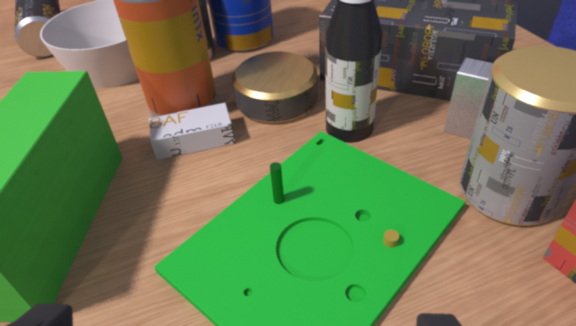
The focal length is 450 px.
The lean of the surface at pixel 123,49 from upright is 13°.
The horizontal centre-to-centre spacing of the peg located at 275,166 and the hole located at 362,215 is 2.6 in.
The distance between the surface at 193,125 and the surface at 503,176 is 10.0 in.
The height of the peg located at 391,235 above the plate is 0.3 in.
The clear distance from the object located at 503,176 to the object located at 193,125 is 7.8 in.
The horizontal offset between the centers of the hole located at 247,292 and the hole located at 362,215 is 4.0 in.
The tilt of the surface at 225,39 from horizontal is 90°.
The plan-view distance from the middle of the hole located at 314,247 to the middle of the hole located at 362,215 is 1.8 in.
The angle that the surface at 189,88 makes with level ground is 90°.
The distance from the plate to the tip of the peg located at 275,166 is 1.5 in.
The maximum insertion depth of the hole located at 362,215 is 0.2 in.
